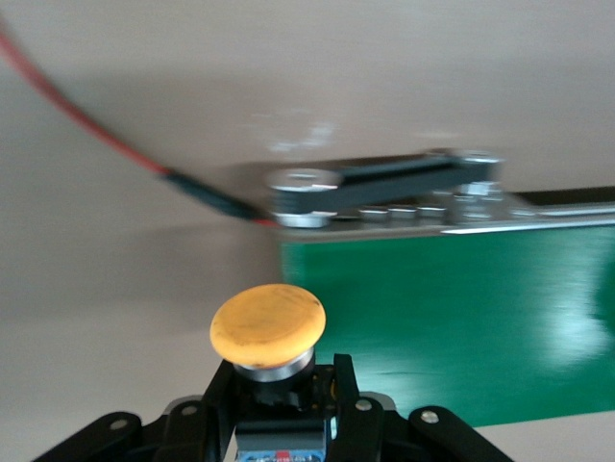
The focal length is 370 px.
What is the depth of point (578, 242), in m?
0.192
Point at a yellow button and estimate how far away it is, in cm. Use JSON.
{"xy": [270, 322], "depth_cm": 12.0}
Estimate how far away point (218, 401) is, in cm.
12.4
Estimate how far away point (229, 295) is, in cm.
26.2
